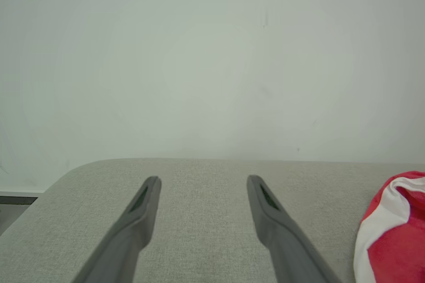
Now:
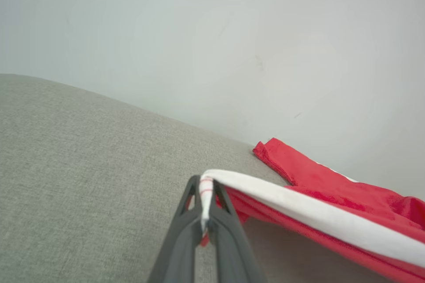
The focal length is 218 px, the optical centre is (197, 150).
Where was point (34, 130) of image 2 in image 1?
[121, 193]
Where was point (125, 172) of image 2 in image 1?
[181, 204]
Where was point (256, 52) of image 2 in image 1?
[259, 85]
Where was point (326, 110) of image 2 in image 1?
[343, 109]
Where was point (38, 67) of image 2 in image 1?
[103, 150]
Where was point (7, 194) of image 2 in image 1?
hidden
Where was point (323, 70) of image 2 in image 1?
[324, 78]
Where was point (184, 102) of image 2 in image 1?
[215, 142]
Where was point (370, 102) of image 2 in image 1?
[383, 87]
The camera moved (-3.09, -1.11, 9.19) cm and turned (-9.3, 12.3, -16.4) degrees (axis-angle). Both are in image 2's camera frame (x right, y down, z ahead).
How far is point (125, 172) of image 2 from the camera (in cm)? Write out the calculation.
Same point in image 1: (181, 204)
Lens distortion: small
Without the rotation = (181, 204) rotated by (9.3, -12.3, 16.4) degrees = (124, 156)
Parallax in y = 156 - 172 = -16 px
Pixels from centre = 156 - 150 = 6 px
Depth = (focal length * move down - pixels from centre * move ahead) / parallax = (218 * (-1.11) - 6 * 9.19) / (-16) = (-241.98 - 55.14) / (-16) = -297.12 / (-16) = 18.6 cm
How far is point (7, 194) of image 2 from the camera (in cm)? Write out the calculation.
Same point in image 1: hidden, so can't triangulate
Depth by eye ≈ 13.9 cm
